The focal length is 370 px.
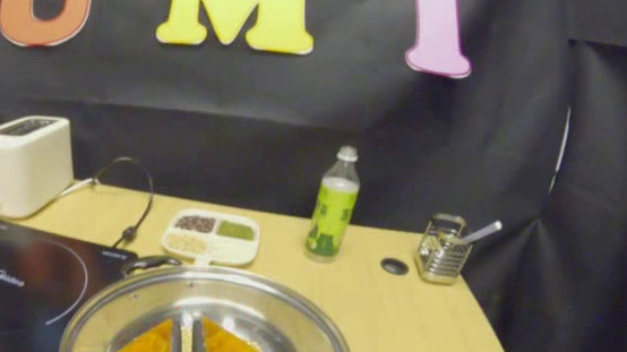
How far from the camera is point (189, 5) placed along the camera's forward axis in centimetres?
73.5

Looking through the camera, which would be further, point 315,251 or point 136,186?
point 136,186

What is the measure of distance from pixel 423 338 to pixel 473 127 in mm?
624

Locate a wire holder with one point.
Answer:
(444,250)

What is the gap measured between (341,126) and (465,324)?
0.550m

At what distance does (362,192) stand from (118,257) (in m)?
0.626

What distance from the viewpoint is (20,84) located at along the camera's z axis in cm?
66.4

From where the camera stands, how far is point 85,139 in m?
0.765

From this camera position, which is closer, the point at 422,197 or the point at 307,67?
the point at 307,67

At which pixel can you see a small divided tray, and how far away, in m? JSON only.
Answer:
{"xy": [211, 237], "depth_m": 0.595}

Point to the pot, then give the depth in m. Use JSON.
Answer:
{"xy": [206, 295], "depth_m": 0.383}

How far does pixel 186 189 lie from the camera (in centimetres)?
84.5

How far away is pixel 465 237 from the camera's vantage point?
23.94 inches

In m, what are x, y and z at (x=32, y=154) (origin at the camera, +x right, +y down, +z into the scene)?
(-0.468, -0.046, 0.479)

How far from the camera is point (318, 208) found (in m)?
0.607

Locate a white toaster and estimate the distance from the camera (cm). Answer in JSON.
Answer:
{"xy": [22, 163], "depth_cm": 45.1}

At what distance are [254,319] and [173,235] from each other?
0.858ft

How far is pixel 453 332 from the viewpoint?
49.2 cm

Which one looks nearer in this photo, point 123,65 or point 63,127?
point 63,127

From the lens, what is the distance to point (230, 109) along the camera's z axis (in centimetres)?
80.8

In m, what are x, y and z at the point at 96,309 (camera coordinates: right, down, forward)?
(-0.204, 0.155, 0.290)

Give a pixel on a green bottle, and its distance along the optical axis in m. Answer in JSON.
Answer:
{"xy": [333, 203], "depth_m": 0.586}
